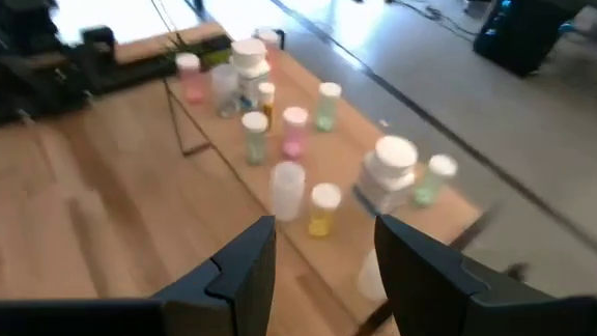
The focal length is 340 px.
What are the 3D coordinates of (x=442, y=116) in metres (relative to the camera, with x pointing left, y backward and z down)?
(-0.887, -2.071, -0.317)

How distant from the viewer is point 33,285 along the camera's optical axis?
1.384ft

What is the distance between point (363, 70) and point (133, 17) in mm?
1682

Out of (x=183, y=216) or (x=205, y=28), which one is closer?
(x=183, y=216)

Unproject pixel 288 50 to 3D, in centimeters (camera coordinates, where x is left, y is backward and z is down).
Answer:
(7.1, -239.5, -83.8)

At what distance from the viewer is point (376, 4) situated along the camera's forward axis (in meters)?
3.01

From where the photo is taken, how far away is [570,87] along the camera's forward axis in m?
2.41

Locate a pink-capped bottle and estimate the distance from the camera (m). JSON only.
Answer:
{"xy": [294, 129], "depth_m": 0.369}

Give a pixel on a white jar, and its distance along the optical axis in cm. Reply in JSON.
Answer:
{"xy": [392, 165], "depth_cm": 29.9}

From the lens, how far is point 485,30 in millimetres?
2602

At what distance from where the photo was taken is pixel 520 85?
93.68 inches

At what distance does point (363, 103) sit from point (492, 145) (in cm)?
79.0

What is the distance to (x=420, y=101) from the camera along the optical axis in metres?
2.15

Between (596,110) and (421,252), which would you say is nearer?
(421,252)

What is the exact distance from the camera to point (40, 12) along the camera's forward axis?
42.7cm

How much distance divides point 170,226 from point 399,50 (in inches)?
96.83

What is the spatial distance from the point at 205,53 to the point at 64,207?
1.160 feet

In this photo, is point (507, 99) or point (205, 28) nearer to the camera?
point (205, 28)

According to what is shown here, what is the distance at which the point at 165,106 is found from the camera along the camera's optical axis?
0.66 meters
